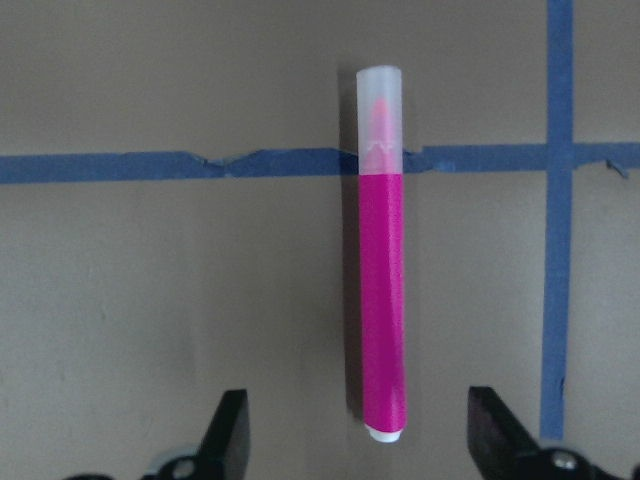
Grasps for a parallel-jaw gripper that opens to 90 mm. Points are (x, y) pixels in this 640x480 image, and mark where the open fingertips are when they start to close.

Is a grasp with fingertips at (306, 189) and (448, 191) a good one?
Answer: Yes

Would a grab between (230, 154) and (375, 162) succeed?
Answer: No

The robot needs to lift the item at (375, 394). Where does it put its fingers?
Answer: [[328, 259], [427, 255]]

